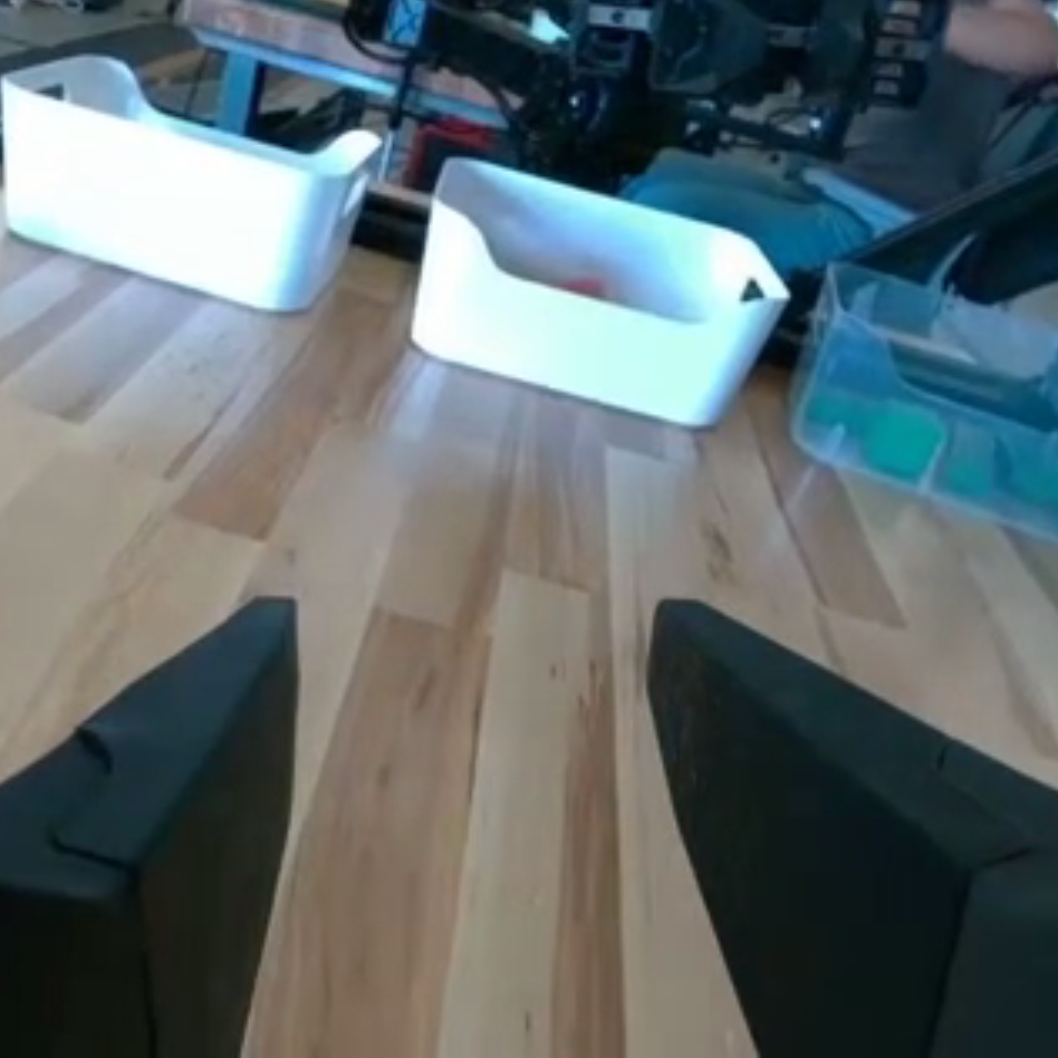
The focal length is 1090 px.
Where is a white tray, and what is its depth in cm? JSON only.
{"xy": [651, 349], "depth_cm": 55.7}
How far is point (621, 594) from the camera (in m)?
0.427
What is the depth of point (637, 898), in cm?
29.6
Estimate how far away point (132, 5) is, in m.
4.985
